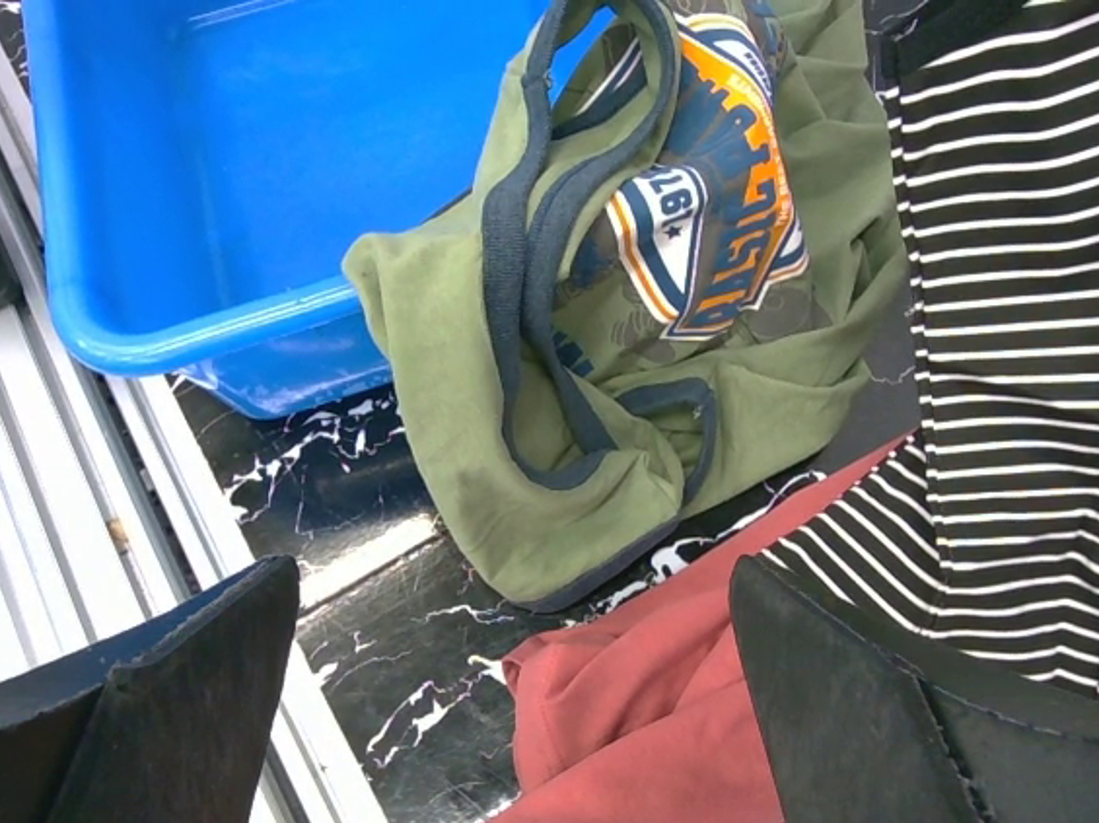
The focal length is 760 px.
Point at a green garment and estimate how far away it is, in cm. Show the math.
Location: (627, 329)
Opposite edges: (522, 54), (781, 468)
Size in pixels = √((781 - 522)² + (468 - 54)²) = 488 px
Actual size ≈ 22.8 cm
Distance = focal length · actual size / size in pixels = 760 · 22.8 / 488 = 35.5 cm
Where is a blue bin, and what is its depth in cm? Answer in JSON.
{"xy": [226, 141], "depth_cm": 49.7}
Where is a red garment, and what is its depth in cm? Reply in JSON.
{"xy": [644, 816], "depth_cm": 29.1}
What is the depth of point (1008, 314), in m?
0.26
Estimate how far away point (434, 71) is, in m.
0.51
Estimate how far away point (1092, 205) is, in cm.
23.5
